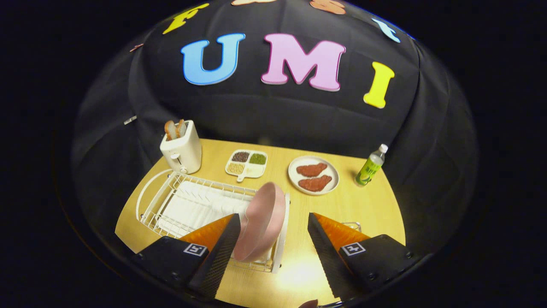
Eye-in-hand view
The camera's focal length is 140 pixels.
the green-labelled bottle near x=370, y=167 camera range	422mm
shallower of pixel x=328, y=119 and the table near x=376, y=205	the table near x=376, y=205
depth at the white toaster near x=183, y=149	395mm
